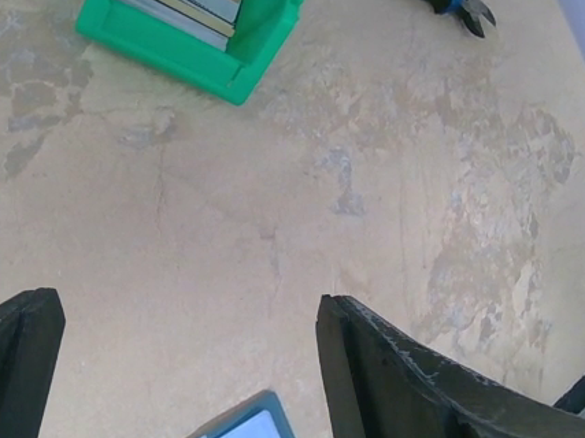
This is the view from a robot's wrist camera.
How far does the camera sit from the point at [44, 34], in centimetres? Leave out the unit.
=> 36.4
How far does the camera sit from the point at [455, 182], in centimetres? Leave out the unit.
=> 53.4
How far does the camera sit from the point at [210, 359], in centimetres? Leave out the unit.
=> 39.5
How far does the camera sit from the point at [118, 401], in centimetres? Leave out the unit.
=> 35.9
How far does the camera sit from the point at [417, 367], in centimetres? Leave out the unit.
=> 9.7
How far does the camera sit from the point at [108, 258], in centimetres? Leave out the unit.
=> 36.7
